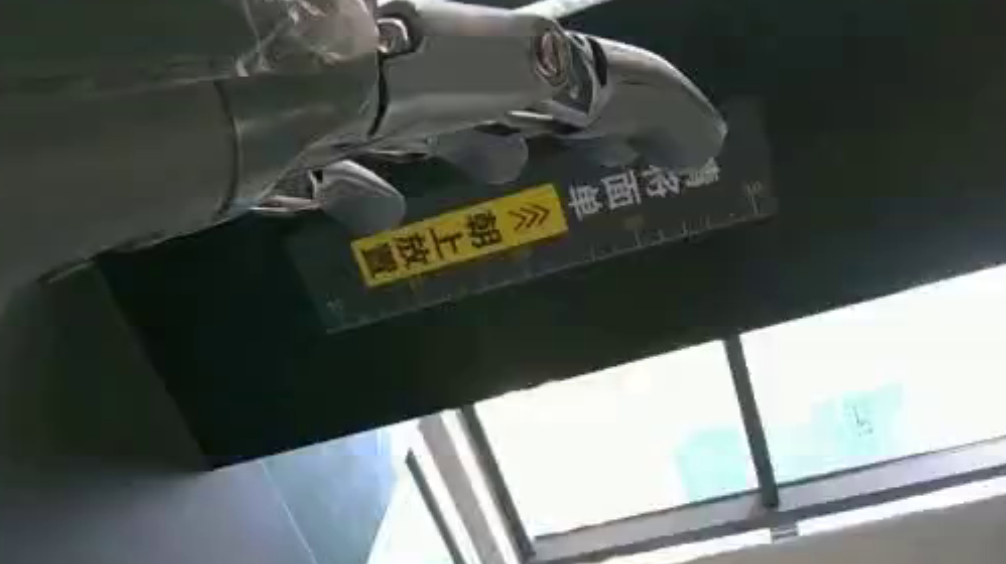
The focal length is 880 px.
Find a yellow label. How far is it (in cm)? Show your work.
Pixel: (513, 220)
Opposite edges: (359, 265), (562, 206)
Size in the image = sqrt((562 - 359)^2 + (265 - 206)^2) = 211 px
Actual size ≈ 8.6 cm
Distance = focal length * actual size / size in the image = 880 * 8.6 / 211 = 35.9 cm
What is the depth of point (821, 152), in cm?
32.4
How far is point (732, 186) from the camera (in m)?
0.33
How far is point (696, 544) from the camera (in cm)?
238.2
